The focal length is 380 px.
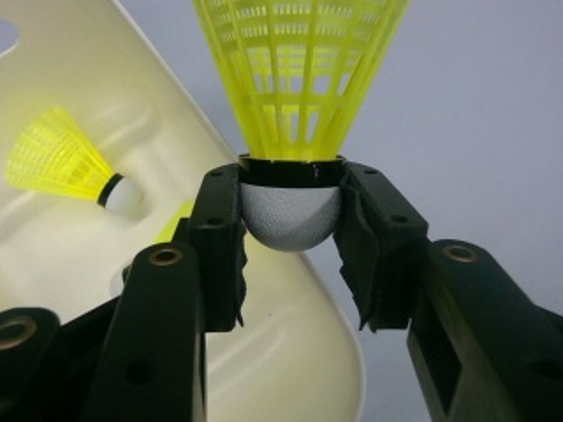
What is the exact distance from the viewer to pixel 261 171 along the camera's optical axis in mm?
103

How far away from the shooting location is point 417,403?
0.875ft

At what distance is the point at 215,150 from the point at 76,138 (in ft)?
0.32

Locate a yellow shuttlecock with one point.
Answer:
(296, 80)

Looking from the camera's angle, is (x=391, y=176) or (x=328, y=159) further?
(x=391, y=176)

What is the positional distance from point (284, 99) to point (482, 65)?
0.29m

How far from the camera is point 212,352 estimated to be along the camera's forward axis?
0.863 feet

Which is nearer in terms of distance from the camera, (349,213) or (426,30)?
(349,213)

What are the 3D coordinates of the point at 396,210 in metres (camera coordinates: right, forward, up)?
(0.026, 0.087, 0.000)

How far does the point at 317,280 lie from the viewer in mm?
281

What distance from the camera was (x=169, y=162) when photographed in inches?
11.36

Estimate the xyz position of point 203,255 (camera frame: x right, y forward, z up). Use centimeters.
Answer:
(-1.7, 8.1, -1.0)

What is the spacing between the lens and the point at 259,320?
0.27 meters

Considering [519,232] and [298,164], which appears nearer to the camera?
[298,164]

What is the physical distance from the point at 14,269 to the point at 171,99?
173 mm

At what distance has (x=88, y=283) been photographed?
270 mm

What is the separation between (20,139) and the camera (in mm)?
227

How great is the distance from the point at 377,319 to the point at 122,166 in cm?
25.4
